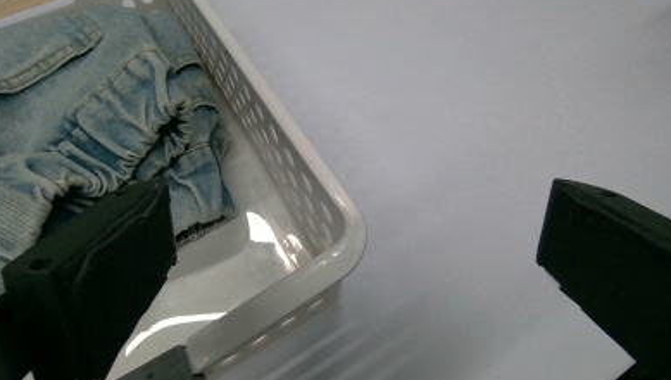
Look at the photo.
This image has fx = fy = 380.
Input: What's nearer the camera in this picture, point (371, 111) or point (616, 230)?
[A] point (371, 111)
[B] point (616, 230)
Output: B
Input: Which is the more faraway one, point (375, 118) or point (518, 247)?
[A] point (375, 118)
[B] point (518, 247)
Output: A
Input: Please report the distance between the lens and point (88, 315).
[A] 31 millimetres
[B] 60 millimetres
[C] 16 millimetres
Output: B
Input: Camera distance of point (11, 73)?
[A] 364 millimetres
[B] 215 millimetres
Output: B
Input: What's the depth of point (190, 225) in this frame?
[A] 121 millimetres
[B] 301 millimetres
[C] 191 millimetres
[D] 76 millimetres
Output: C
